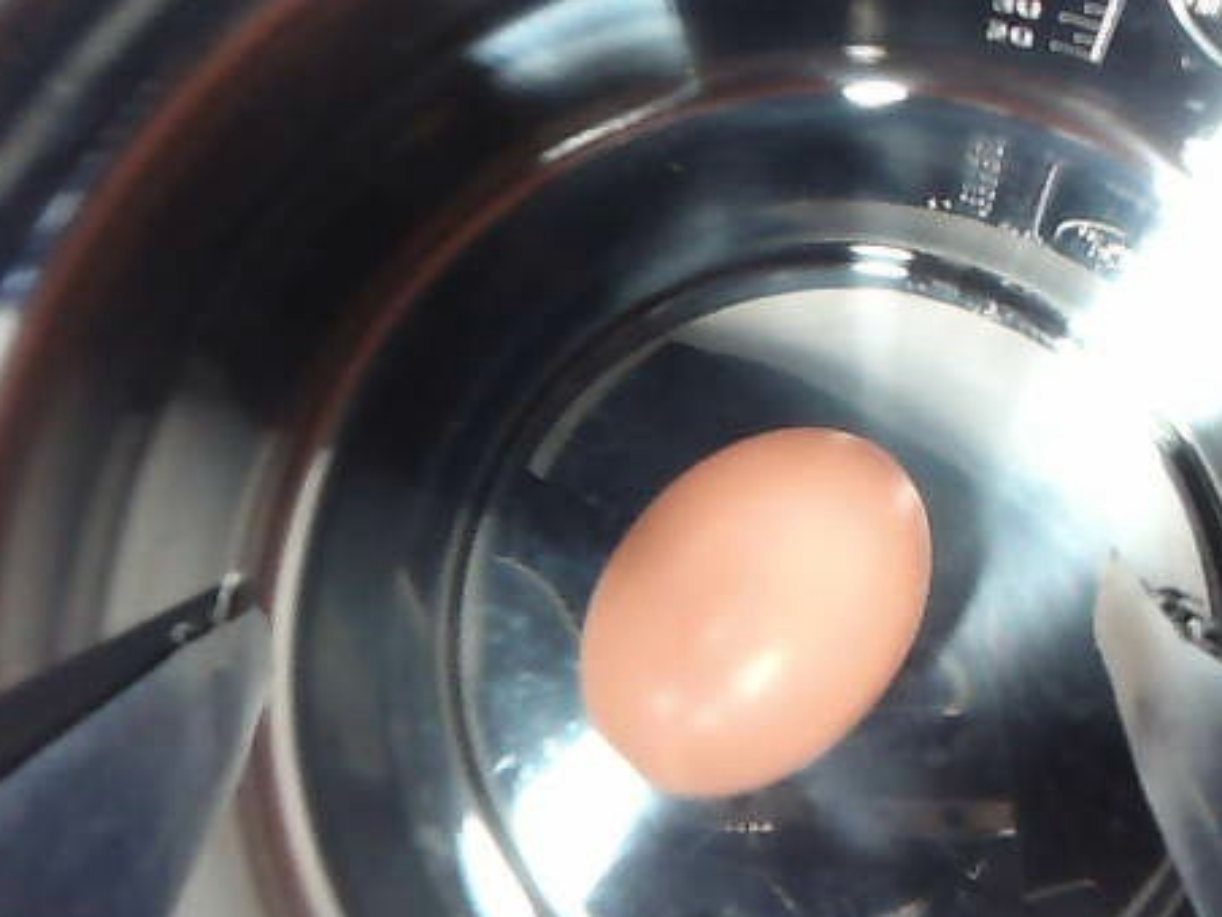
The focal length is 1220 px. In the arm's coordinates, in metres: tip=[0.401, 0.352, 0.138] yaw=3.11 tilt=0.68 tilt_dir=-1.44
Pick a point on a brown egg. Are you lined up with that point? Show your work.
Brown egg: at (761, 601)
Spot straight below the gripper: (716, 633)
Offset right in the image ≈ 0.005 m
Offset up in the image ≈ 0.004 m
Image right, in the arm's axes = (cos(yaw), sin(yaw)) = (cos(3.11), sin(3.11)) = (-1.000, 0.032)
Image up, in the arm's axes = (-sin(yaw), cos(yaw)) = (-0.032, -1.000)
Move = offset right × image right + offset up × image up = 0.005 × (-1.000, 0.032) + 0.004 × (-0.032, -1.000) = (-0.005, -0.004) m
Goal = tip + move = (0.401, 0.352) + (-0.005, -0.004) = (0.396, 0.348) m
Distance to move = √((-0.005)² + (-0.004)²) = 0.006 m
Lined up (within 0.02 m)? 0.006 < 0.02, so yes
